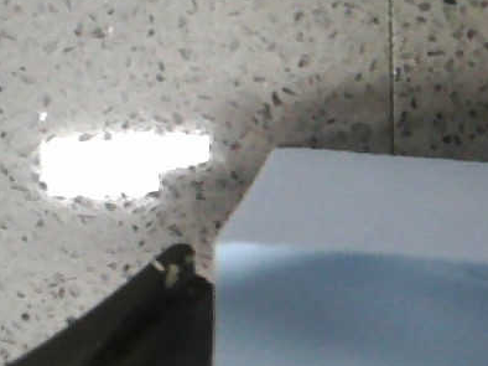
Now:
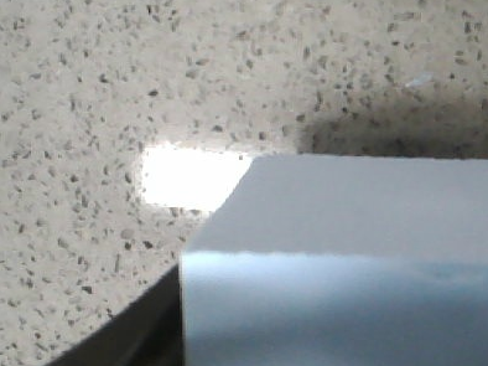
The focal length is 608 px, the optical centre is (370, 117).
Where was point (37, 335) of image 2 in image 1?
out of view
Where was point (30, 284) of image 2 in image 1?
out of view
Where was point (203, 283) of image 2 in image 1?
moved
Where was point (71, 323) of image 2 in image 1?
out of view
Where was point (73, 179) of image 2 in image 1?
out of view
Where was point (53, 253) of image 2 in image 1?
out of view
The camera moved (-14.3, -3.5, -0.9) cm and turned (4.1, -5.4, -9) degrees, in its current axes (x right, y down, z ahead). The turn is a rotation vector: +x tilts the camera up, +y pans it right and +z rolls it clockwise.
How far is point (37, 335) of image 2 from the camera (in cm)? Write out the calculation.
Same point in image 1: out of view, so can't triangulate
Estimated depth ≈ 17.0 cm
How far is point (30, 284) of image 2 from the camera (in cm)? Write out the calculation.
Same point in image 1: out of view, so can't triangulate
Estimated depth ≈ 16.9 cm
